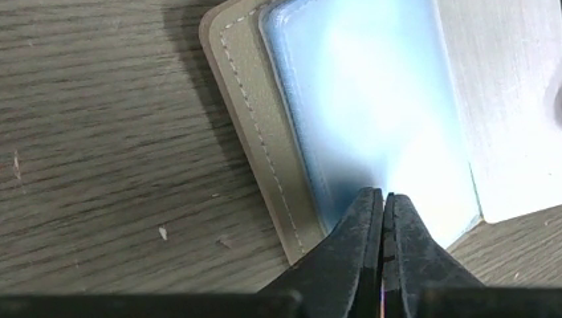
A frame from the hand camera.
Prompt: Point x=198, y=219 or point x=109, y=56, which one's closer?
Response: point x=109, y=56

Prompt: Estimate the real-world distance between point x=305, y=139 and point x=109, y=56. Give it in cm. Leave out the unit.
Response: 4.5

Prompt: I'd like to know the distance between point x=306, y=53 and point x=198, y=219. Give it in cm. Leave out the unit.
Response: 4.4

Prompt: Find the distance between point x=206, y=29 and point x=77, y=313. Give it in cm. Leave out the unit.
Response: 8.9

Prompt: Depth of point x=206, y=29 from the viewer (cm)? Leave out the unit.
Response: 11.8

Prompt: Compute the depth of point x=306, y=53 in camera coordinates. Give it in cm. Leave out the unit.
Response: 12.8

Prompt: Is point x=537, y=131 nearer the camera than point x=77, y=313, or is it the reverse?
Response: point x=77, y=313

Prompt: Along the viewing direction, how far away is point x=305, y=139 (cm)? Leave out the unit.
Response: 13.4

